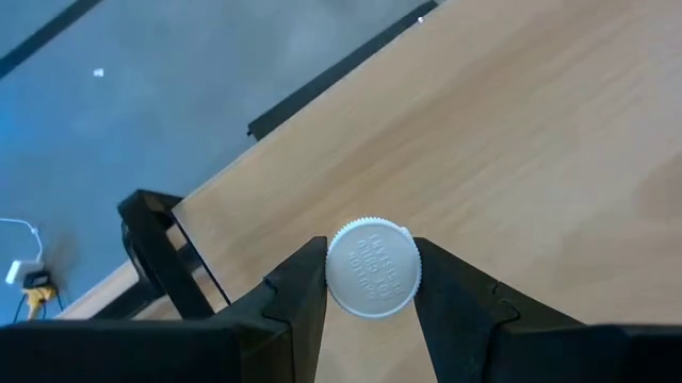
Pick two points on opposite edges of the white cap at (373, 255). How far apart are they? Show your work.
Physical size ≈ 2.6 cm
Edges: (373, 218), (373, 318)
Size in the image = 318 − 218 = 100 px
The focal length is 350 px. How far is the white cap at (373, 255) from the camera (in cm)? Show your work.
Distance = focal length × physical size ÷ size in the image = 350 × 2.6 ÷ 100 = 9.1 cm
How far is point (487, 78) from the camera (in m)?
0.15
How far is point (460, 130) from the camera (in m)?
0.15
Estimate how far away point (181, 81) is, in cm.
124.3
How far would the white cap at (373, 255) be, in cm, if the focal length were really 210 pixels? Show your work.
Distance = focal length × physical size ÷ size in the image = 210 × 2.6 ÷ 100 = 5.5 cm
